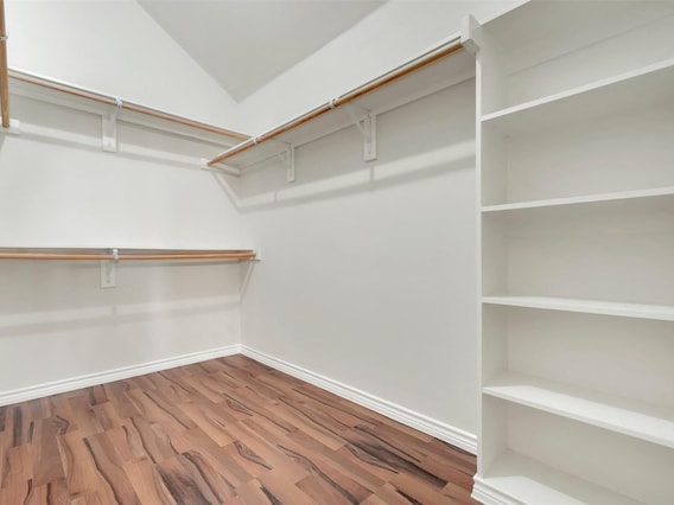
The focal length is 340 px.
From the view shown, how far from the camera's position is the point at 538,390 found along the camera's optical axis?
121 cm

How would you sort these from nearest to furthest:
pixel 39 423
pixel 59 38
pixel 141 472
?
pixel 141 472, pixel 39 423, pixel 59 38

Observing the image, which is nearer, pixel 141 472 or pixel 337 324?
pixel 141 472

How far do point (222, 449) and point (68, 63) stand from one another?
253 cm

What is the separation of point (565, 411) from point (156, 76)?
10.2 ft

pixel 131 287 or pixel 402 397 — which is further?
pixel 131 287

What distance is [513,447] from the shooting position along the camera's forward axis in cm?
139

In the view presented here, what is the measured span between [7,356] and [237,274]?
1.56 m

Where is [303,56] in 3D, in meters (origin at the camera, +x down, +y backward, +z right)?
(-1.36, -2.33, -0.24)

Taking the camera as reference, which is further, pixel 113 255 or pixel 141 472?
pixel 113 255

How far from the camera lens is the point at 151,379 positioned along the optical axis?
232 centimetres

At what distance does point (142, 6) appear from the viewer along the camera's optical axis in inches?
94.9

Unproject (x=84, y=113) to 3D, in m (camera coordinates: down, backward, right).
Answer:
(-0.92, -2.18, -1.67)

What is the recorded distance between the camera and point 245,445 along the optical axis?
153 centimetres

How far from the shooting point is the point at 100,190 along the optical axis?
225 cm

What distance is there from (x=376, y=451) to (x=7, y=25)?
10.2 ft

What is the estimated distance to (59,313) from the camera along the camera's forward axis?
210 cm

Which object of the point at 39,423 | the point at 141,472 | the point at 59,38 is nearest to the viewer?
the point at 141,472

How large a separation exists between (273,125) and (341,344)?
5.64ft

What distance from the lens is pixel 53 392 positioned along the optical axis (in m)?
2.06

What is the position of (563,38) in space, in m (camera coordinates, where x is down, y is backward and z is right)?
(-0.77, -1.25, 0.81)

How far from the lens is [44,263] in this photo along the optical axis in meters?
2.05

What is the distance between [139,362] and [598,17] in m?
3.08
